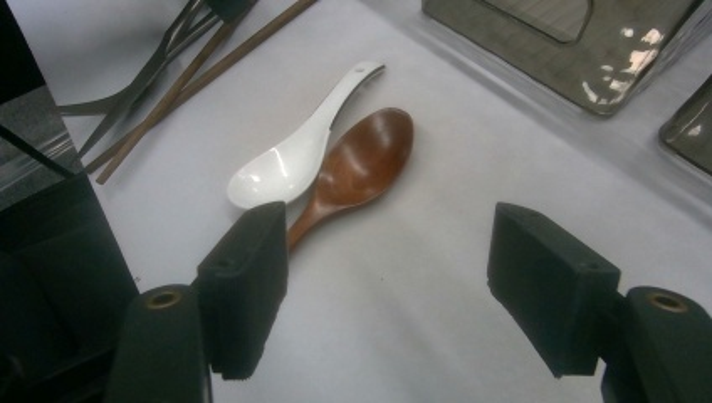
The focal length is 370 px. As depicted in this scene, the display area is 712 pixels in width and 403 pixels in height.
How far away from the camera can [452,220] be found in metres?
0.187

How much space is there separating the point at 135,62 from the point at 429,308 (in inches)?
10.97

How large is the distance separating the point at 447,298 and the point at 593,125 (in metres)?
0.131

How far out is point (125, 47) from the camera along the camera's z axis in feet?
0.946

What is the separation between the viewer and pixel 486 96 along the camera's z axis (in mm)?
222

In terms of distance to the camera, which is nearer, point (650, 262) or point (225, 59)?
point (650, 262)

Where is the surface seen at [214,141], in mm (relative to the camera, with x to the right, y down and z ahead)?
(-90, -38, 232)

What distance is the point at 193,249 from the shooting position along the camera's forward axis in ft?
0.648

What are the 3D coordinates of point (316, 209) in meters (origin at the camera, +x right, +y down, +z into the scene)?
(-0.020, 0.004, 0.186)

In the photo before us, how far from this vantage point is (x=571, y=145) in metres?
0.199

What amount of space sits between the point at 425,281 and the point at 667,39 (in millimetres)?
151

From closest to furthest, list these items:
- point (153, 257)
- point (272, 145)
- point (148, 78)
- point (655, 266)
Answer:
1. point (655, 266)
2. point (153, 257)
3. point (272, 145)
4. point (148, 78)

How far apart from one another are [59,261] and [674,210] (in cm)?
37.9

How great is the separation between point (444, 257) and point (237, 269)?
0.425 ft

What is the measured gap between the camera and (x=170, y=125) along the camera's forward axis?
0.799 feet

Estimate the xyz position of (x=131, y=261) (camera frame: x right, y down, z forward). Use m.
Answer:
(-0.123, 0.033, 0.199)

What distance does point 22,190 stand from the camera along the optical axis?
1076 millimetres

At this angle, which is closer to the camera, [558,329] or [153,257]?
[558,329]

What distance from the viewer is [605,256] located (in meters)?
0.169

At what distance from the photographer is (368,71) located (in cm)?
22.9

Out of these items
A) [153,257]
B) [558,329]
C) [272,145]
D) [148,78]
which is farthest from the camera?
[148,78]

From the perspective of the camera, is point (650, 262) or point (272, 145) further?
point (272, 145)

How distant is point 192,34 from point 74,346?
23.3 cm
